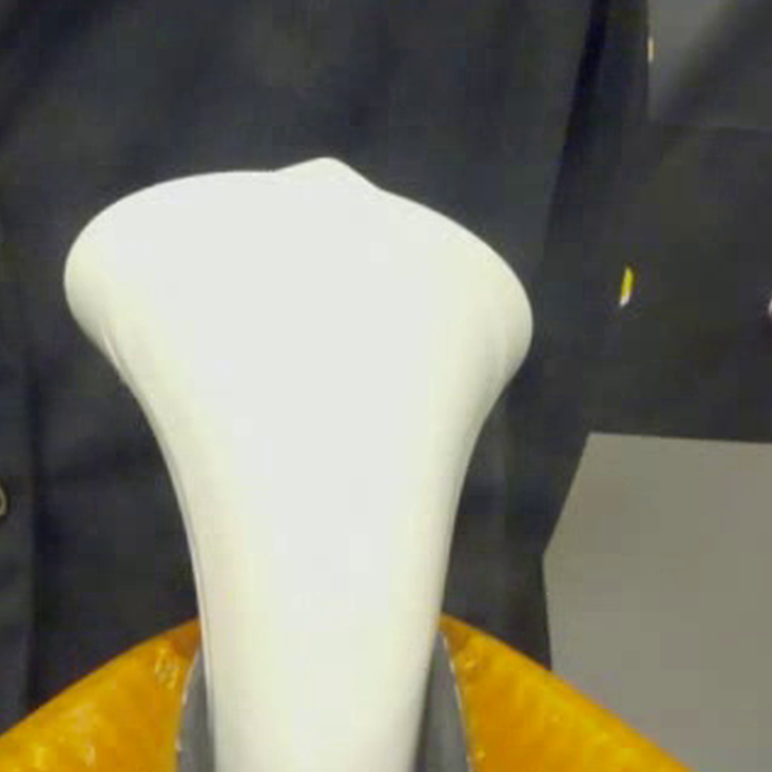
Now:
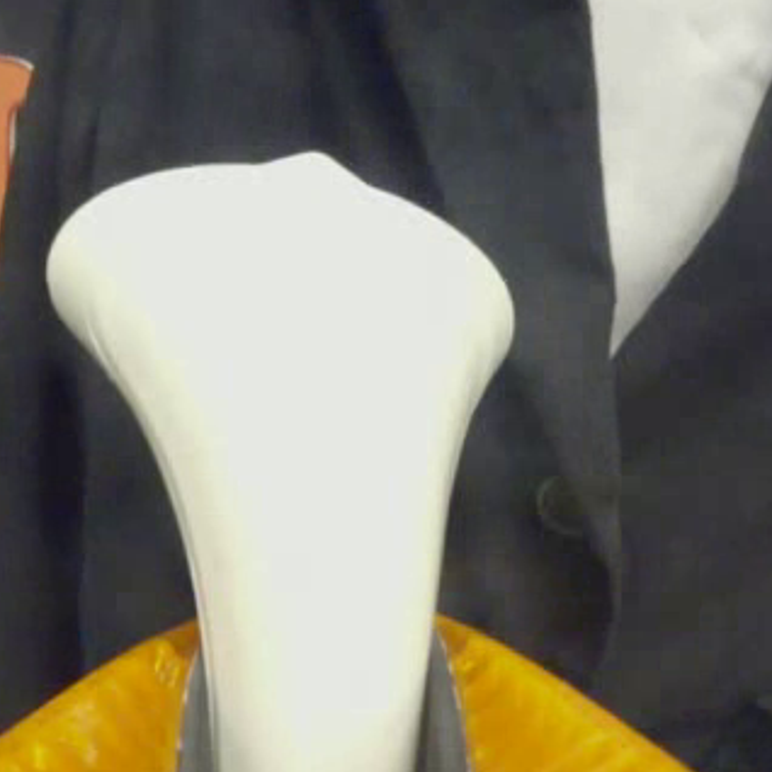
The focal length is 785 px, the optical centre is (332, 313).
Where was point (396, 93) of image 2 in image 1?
out of view
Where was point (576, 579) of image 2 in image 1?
out of view
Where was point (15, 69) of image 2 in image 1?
out of view
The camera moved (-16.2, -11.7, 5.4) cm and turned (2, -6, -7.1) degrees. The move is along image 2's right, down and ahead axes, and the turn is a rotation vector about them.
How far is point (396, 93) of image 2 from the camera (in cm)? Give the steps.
Same point in image 1: out of view, so can't triangulate
Depth by eye ~ 18.9 cm
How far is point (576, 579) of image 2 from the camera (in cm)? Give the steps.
Same point in image 1: out of view, so can't triangulate
Depth by eye ~ 20.3 cm
